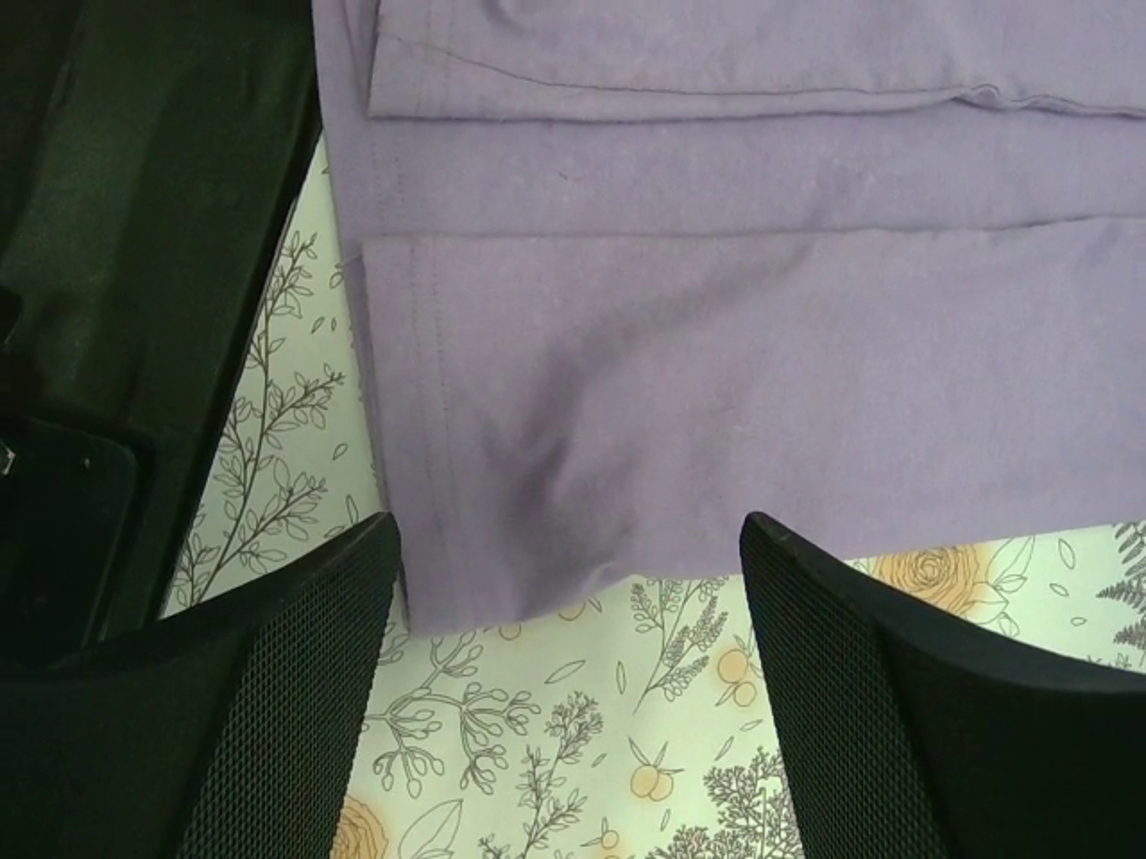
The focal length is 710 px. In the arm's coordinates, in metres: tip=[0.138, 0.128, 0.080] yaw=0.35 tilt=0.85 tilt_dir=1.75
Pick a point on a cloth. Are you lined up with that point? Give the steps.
Cloth: at (627, 61)
Going straight down, the gripper lands at: (525, 490)
Gap right in the picture ≈ 0.030 m
Gap up in the picture ≈ 0.133 m
Picture right, in the arm's axes = (cos(yaw), sin(yaw)) = (cos(0.35), sin(0.35)) = (0.939, 0.343)
Picture up, in the arm's axes = (-sin(yaw), cos(yaw)) = (-0.343, 0.939)
Move = gap right * picture right + gap up * picture up = 0.030 * (0.939, 0.343) + 0.133 * (-0.343, 0.939) = (-0.017, 0.135) m
Target = tip + move = (0.138, 0.128) + (-0.017, 0.135) = (0.121, 0.263) m
Distance to move = sqrt((-0.017)^2 + 0.135^2) = 0.136 m
Lined up (within 0.02 m)? 0.136 >= 0.02, so no
